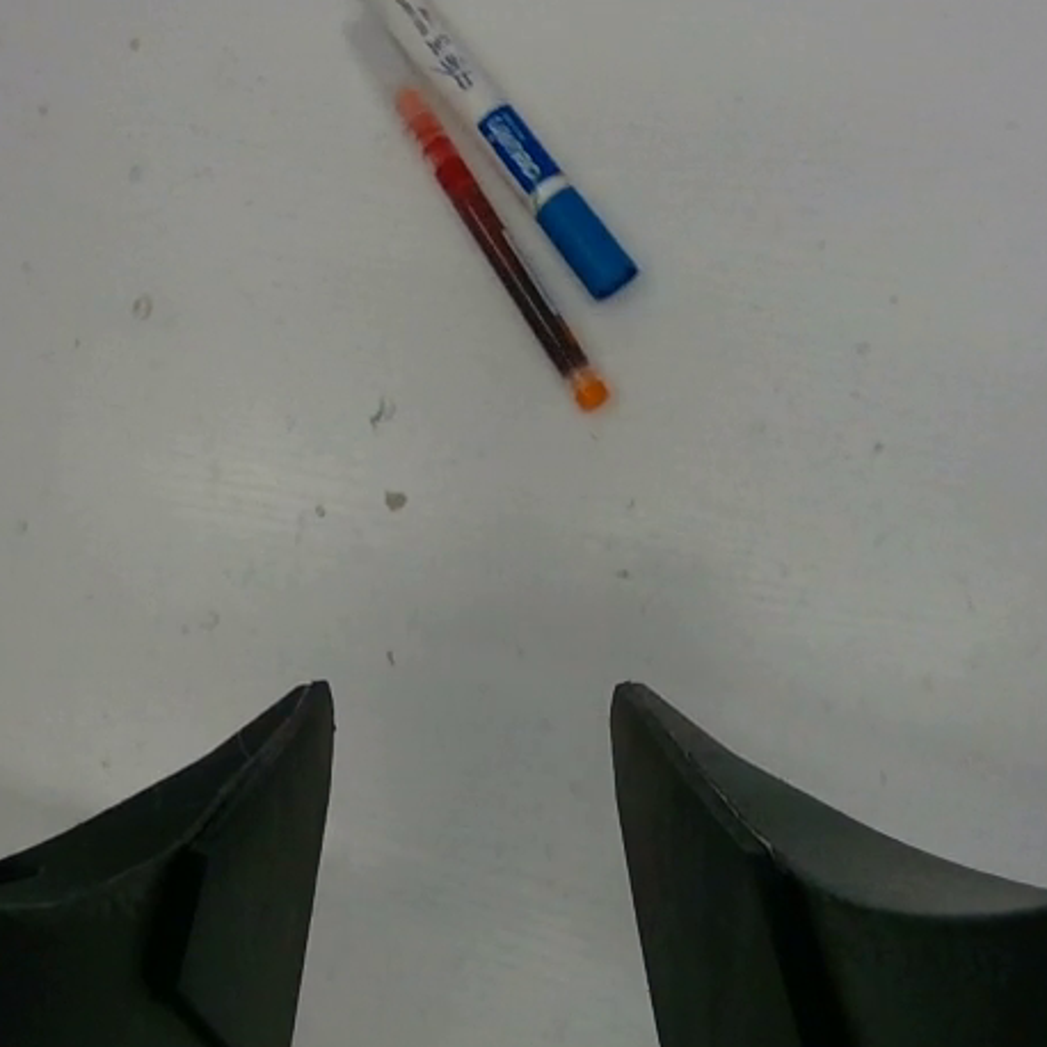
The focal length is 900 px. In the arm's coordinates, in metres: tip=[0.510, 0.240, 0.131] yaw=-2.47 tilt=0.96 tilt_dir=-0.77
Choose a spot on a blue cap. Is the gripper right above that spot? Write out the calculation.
Blue cap: at (579, 234)
Where the gripper would land: (546, 637)
Offset right in the image ≈ 0.012 m
Offset up in the image ≈ 0.115 m
Image right, in the arm's axes = (cos(yaw), sin(yaw)) = (cos(-2.47), sin(-2.47)) = (-0.783, -0.622)
Image up, in the arm's axes = (-sin(yaw), cos(yaw)) = (0.622, -0.783)
Move = offset right × image right + offset up × image up = 0.012 × (-0.783, -0.622) + 0.115 × (0.622, -0.783) = (0.062, -0.098) m
Target = tip + move = (0.510, 0.240) + (0.062, -0.098) = (0.572, 0.142) m
Length of the move = √(0.062² + (-0.098)²) = 0.116 m
Lined up (within 0.02 m)? 0.116 ≥ 0.02, so no
